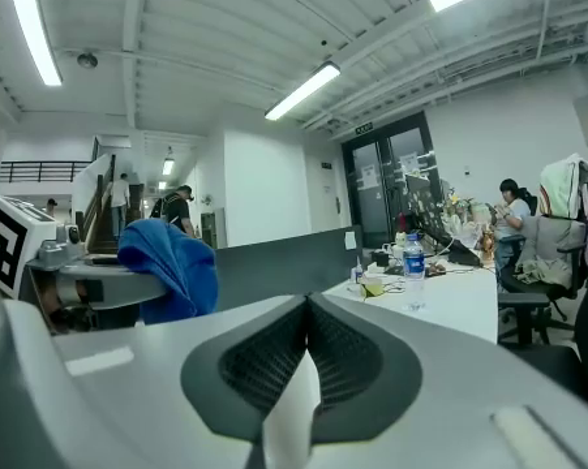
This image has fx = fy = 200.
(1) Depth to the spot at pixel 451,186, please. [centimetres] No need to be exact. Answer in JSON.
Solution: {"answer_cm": 252}
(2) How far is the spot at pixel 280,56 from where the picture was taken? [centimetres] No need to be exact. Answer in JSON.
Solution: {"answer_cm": 168}
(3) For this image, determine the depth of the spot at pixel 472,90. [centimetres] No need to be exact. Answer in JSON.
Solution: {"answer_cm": 183}
